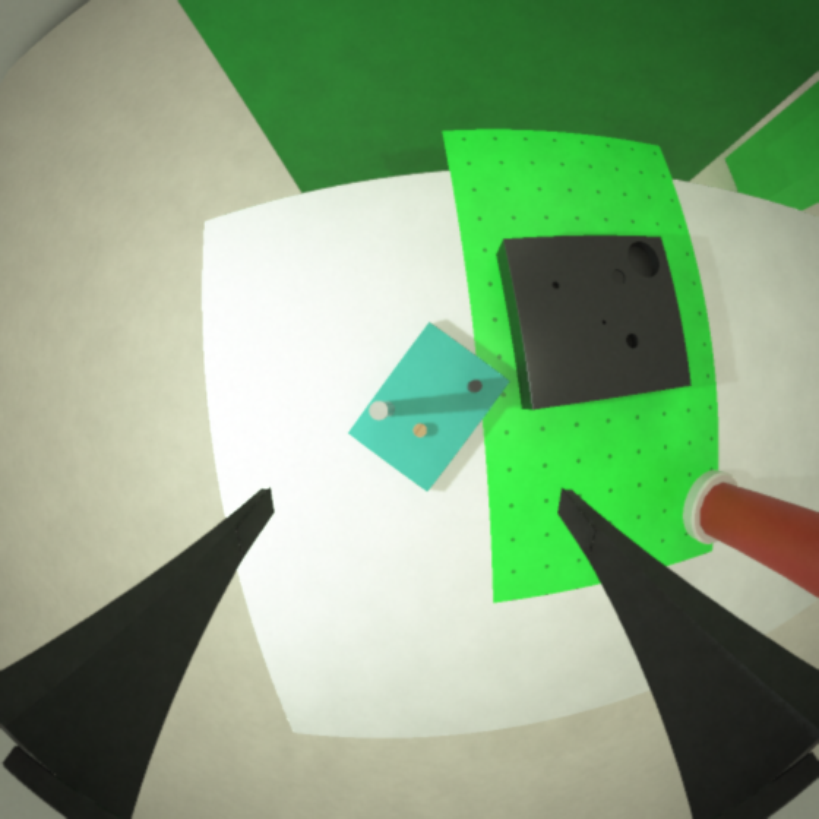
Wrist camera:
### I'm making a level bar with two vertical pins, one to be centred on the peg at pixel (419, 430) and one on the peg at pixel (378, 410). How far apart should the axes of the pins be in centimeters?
3.7cm

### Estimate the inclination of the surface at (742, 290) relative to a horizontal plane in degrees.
0 deg

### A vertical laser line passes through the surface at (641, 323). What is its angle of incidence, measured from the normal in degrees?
0 deg

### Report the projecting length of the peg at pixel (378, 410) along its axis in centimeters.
6.3cm

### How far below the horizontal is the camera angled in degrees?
87 deg

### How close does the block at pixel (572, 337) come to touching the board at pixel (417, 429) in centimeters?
1.1cm

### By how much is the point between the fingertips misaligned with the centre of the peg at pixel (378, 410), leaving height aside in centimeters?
4.6cm

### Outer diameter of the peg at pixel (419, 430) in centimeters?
1.3cm

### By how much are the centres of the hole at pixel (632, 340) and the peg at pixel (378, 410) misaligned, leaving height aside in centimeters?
24.8cm

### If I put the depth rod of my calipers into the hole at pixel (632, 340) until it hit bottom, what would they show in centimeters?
1.3cm

